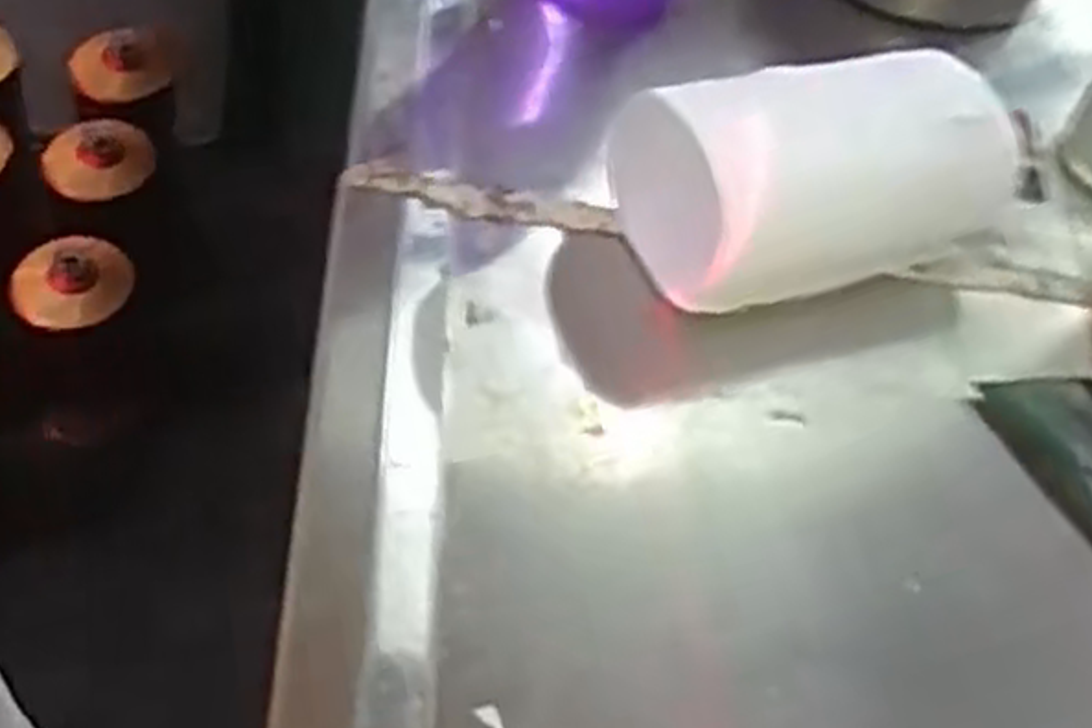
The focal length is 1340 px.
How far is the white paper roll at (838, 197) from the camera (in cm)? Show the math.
Edges: (613, 213), (1018, 133)
Real span ≈ 15.0 cm
Span in the image = √((1018 − 613)² + (213 − 133)²) = 413 px
Distance from the camera = focal length × real span ÷ span in the image = 1340 × 15.0 ÷ 413 = 48.7 cm
